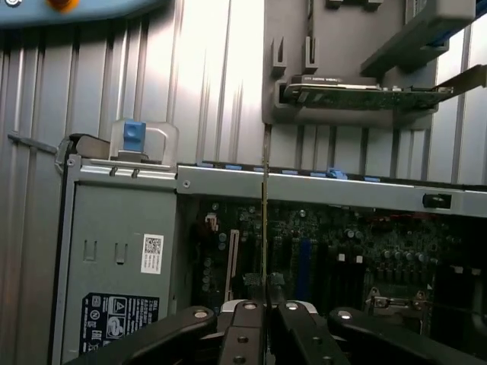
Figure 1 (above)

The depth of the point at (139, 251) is 196 millimetres.
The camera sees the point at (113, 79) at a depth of 355 millimetres.
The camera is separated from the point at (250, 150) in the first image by 360 millimetres.
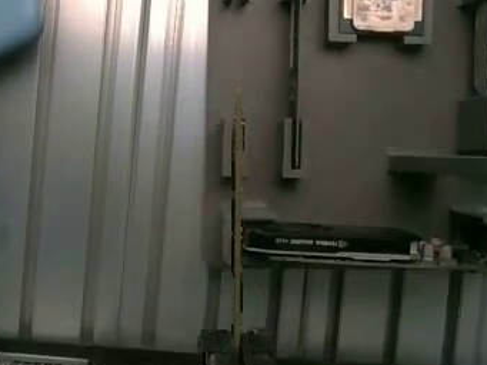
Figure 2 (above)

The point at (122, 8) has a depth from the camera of 350 millimetres.
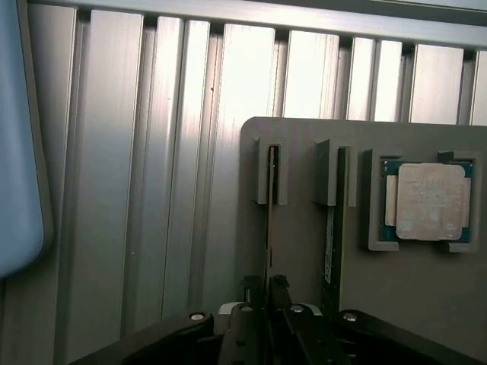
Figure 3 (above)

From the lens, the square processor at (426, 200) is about 167 millimetres away.
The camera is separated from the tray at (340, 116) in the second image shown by 363 millimetres.
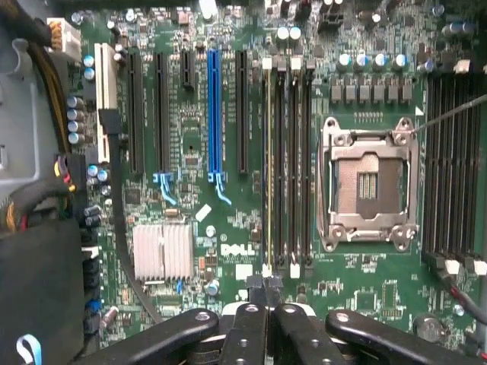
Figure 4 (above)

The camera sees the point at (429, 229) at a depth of 229 millimetres.
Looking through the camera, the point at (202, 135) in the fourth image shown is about 232 millimetres away.
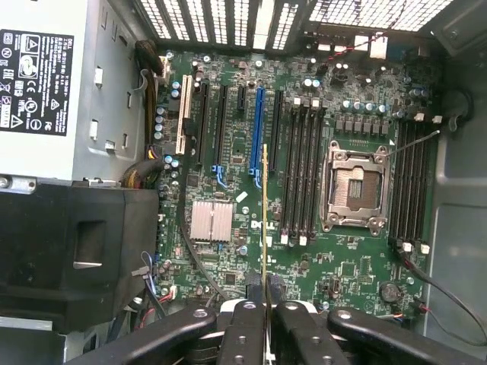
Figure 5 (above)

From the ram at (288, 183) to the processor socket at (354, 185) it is 75 millimetres.
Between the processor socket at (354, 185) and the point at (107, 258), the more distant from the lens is the processor socket at (354, 185).
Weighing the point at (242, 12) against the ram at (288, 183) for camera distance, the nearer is the point at (242, 12).
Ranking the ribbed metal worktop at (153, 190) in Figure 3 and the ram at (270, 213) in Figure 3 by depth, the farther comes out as the ribbed metal worktop.
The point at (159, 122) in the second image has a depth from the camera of 356 millimetres.
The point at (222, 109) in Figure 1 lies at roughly 359 millimetres from the camera.
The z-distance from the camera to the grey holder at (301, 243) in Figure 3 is 177 millimetres.
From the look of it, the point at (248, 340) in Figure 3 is 85 millimetres from the camera.
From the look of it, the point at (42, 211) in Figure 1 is 352 millimetres from the camera.
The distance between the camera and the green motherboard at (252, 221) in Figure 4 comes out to 235 millimetres.
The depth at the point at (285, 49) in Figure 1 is 341 millimetres.
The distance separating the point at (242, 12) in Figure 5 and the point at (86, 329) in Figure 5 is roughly 281 millimetres.
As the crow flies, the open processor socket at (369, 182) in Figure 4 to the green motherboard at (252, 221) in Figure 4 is 94 millimetres.
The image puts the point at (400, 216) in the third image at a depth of 167 millimetres.
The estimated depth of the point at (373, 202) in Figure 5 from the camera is 337 millimetres.
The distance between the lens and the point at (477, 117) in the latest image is 295 millimetres.
